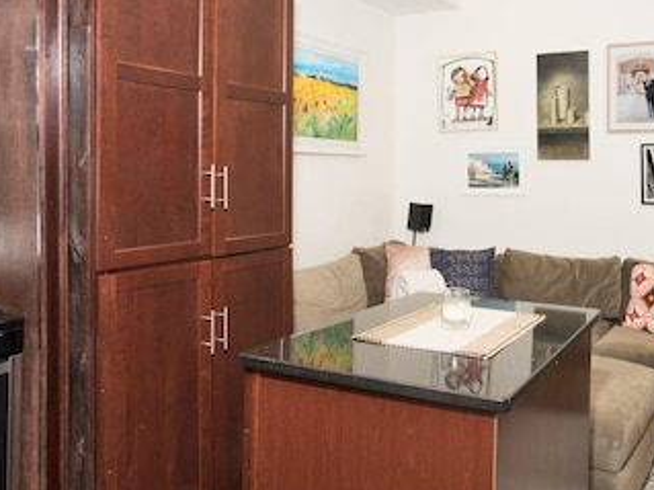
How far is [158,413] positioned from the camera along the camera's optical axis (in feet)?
7.91

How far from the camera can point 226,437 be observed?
267 cm

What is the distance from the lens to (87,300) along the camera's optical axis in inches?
87.3

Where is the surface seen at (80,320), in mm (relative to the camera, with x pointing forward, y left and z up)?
(2243, 749, -228)

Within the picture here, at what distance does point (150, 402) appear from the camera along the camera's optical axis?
7.82ft

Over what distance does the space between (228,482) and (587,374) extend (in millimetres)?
1477

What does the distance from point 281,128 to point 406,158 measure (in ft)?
7.39

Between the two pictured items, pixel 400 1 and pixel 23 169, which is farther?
pixel 400 1

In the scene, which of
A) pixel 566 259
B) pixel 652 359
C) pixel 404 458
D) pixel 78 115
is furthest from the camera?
pixel 566 259

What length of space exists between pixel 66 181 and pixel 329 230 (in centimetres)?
229

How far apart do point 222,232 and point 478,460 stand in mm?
1525

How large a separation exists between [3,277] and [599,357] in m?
2.66

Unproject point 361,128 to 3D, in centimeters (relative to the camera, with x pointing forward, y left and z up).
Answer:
(455, -26, 83)

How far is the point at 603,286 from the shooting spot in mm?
3979

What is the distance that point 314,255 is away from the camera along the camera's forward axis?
167 inches

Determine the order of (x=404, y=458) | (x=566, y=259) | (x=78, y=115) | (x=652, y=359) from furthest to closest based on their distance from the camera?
(x=566, y=259)
(x=652, y=359)
(x=78, y=115)
(x=404, y=458)

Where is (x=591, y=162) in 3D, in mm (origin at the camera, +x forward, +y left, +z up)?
(4171, -1818, 560)

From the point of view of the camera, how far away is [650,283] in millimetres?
3730

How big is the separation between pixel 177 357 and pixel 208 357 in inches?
5.4

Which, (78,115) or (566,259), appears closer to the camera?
(78,115)

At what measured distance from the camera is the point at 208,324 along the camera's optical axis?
256cm

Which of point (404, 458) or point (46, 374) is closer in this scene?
point (404, 458)

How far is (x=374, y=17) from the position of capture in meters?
4.63
